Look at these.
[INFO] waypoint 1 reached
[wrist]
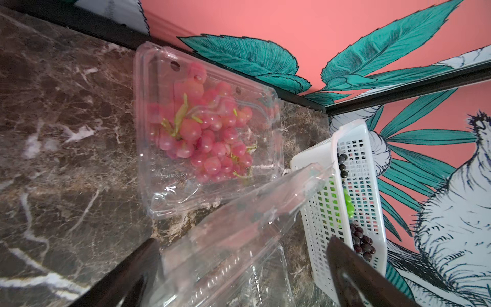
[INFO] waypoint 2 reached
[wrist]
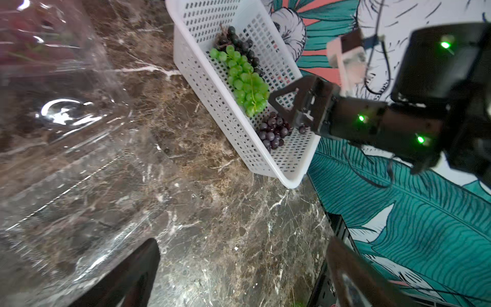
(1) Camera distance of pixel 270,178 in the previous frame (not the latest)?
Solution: ~12.7 inches
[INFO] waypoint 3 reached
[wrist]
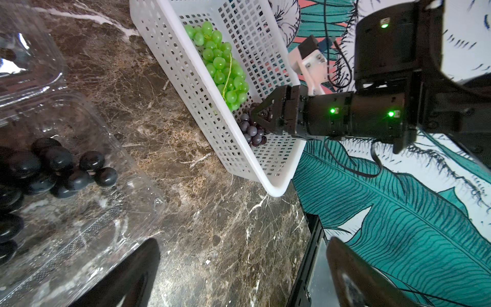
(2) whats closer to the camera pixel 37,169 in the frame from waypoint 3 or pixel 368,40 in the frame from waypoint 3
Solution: Pixel 37,169 in the frame from waypoint 3
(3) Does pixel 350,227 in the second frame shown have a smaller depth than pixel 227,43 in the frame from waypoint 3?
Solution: No
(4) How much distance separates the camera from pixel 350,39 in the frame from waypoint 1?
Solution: ~10.9 inches
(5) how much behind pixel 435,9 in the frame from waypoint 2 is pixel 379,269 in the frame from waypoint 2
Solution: ~10.4 inches
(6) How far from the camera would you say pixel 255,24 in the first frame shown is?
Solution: ~9.0 inches
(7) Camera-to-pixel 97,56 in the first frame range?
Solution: ~6.4 inches
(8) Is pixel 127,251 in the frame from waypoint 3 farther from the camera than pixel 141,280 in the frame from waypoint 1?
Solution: Yes
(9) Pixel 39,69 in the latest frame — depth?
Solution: ~6.7 inches
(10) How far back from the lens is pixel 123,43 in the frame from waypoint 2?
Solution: ~11.2 inches
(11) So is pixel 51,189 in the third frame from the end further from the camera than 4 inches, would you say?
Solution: Yes
